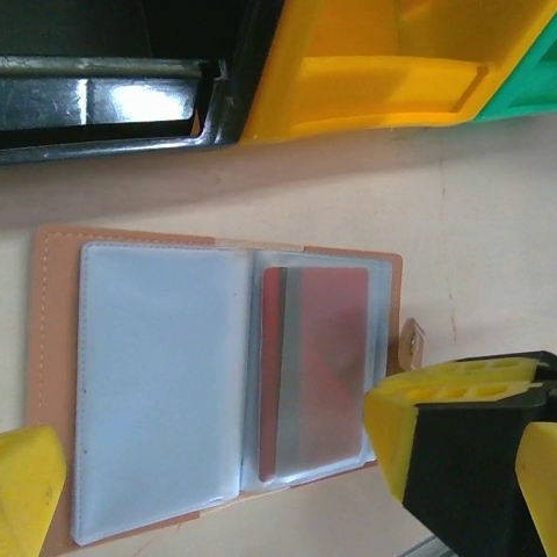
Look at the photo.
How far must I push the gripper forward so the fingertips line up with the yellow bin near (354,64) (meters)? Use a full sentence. Projected onto the approach axis, the distance from the fingertips to the yellow bin comes to 0.090 m.
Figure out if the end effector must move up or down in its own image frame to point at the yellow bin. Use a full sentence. In the wrist camera frame, the gripper points at the yellow bin by going up.
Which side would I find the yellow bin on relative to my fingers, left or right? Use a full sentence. With respect to the fingers, the yellow bin is located on the right.
